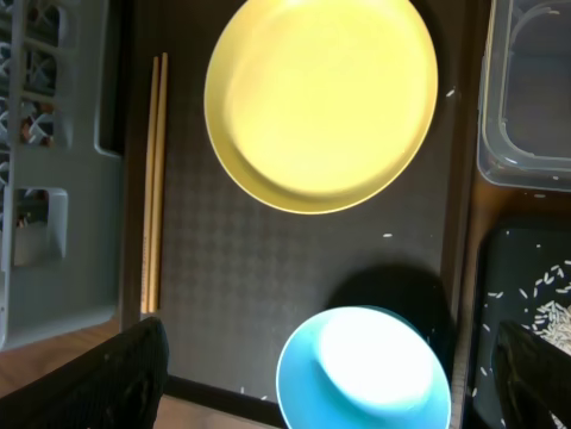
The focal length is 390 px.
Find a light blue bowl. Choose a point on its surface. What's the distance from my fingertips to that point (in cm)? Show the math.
Where the fingertips would meet: pixel (323, 354), depth ≈ 9.5 cm
Light blue bowl: pixel (319, 404), depth ≈ 28.8 cm
Ahead = object depth − fingertip depth = 28.8 − 9.5 = 19.3 cm
Right of the fingertips ≈ -0.4 cm
Down from the fingertips ≈ 10.9 cm
Distance = √(ahead² + right² + down²) = √(19.3² + (-0.4)² + 10.9²) = 22.2 cm
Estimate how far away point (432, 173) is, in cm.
28.2
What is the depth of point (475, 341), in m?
0.278
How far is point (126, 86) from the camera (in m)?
0.361
